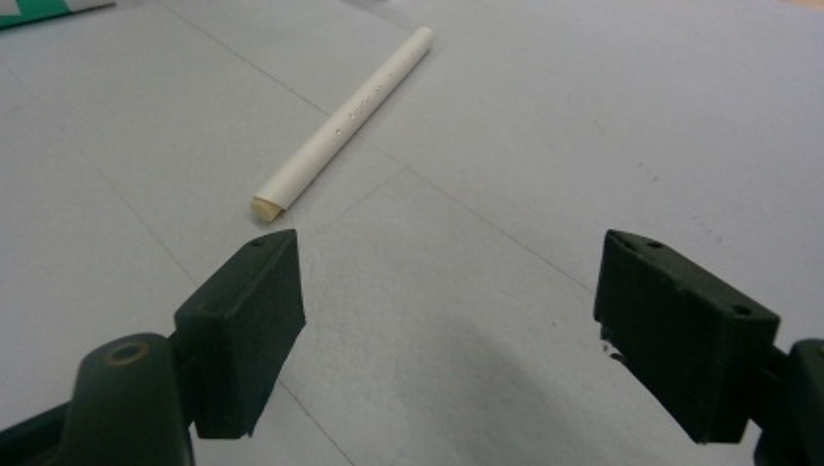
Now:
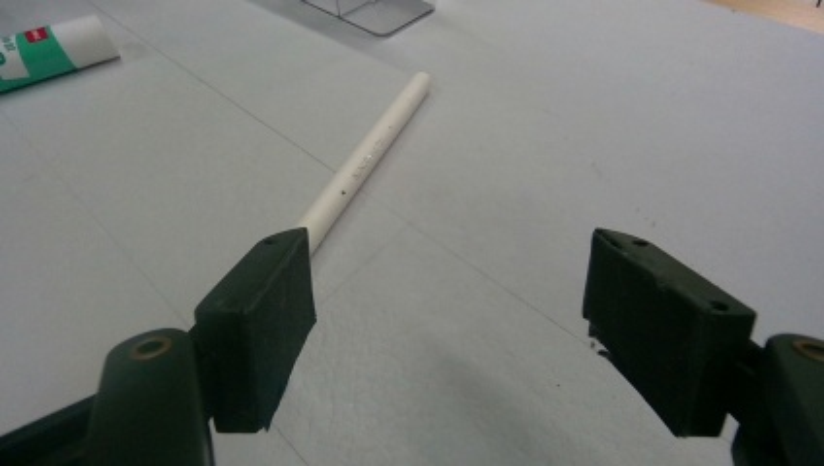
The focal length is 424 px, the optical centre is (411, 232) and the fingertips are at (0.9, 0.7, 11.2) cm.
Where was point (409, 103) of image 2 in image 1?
[411, 55]
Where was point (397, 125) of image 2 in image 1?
[397, 74]
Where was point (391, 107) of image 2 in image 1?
[392, 57]
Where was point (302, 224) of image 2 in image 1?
[291, 166]
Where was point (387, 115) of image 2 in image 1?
[388, 64]
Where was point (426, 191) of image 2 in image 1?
[424, 138]
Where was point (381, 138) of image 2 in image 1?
[380, 85]
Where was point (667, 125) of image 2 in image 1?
[671, 88]
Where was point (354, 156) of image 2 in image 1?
[351, 100]
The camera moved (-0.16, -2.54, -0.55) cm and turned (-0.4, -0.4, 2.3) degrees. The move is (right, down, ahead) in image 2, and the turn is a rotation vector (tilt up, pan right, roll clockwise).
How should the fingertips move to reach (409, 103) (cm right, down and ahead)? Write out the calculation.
Same point in image 1: (411, 55)
Lens distortion: small
Corrected for the turn = (411, 55) rotated by (0.4, 0.4, -2.3) degrees = (407, 52)
Shift in y = 52 - 103 = -51 px
Pixels from centre = 52 - 232 = -180 px
Depth = (focal length * move down - pixels from centre * move ahead) / shift = (424 * (-2.54) - (-180) * (-0.55)) / (-51) = (-1076.96 - 99) / (-51) = -1175.96 / (-51) = 23.1 cm
Right of the camera = (x - centre x) * depth / focal length = (409 - 411) * 23.1 / 424 = -0.1 cm
Down from the camera = (y - centre y) * depth / focal length = (103 - 232) * 23.1 / 424 = -7.0 cm
From the fingertips = (right, down, depth) - fingertips = (-0.1, -7.0, 23.1) - (0.9, 0.7, 11.2) = (-1.0, -7.7, 11.9) cm
Between the fingers? no
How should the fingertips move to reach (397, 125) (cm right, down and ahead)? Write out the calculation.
Same point in image 1: (397, 74)
Lens distortion: small
Corrected for the turn = (397, 74) rotated by (0.4, 0.4, -2.3) degrees = (394, 71)
Shift in y = 71 - 125 = -54 px
Pixels from centre = 71 - 232 = -161 px
Depth = (focal length * move down - pixels from centre * move ahead) / shift = (424 * (-2.54) - (-161) * (-0.55)) / (-54) = (-1076.96 - 88.55) / (-54) = -1165.51 / (-54) = 21.6 cm
Right of the camera = (x - centre x) * depth / focal length = (397 - 411) * 21.6 / 424 = -0.7 cm
Down from the camera = (y - centre y) * depth / focal length = (125 - 232) * 21.6 / 424 = -5.5 cm
From the fingertips = (right, down, depth) - fingertips = (-0.7, -5.5, 21.6) - (0.9, 0.7, 11.2) = (-1.6, -6.2, 10.4) cm
Between the fingers? no
